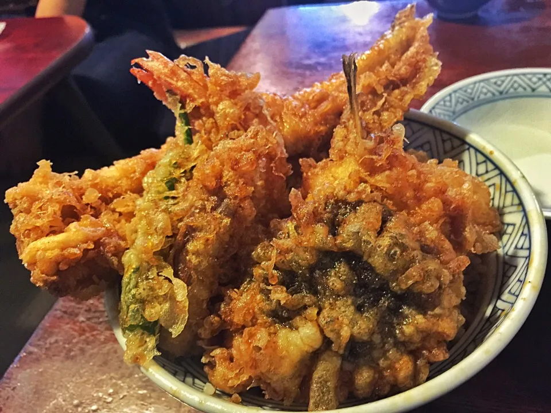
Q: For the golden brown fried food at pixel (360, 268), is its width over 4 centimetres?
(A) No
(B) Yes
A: (B) Yes
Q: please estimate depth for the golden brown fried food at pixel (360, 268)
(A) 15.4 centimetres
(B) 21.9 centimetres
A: (B) 21.9 centimetres
